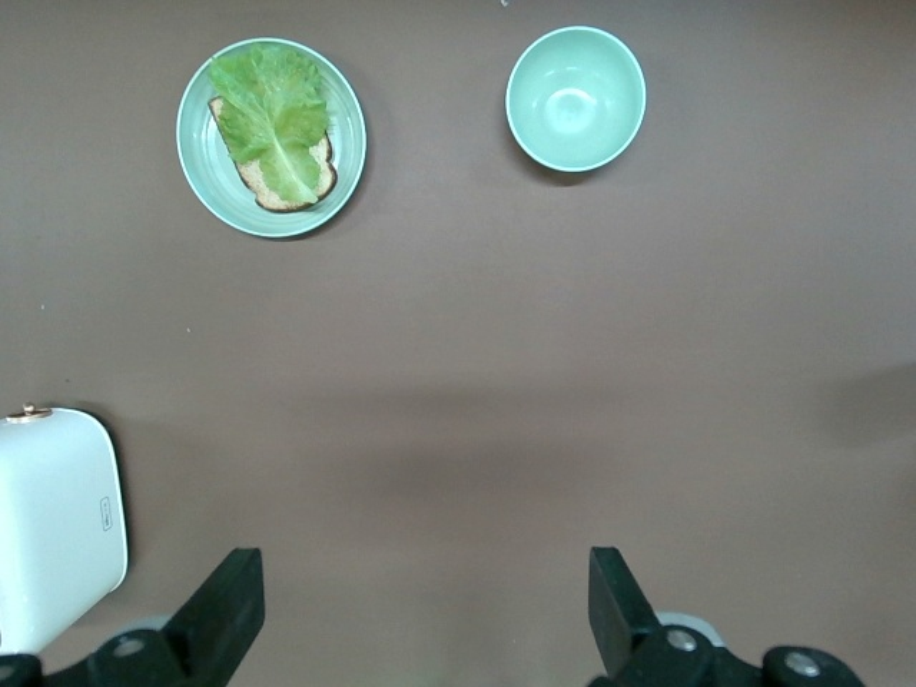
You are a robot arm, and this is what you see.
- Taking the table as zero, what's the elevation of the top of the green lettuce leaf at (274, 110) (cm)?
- 5.5 cm
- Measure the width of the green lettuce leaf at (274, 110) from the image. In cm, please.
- 11.2 cm
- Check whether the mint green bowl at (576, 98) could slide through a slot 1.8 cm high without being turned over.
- no
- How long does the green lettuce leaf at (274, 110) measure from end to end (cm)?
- 16.2 cm
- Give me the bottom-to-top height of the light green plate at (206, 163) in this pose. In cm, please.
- 2.1 cm
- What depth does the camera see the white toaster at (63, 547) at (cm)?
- 56.4 cm
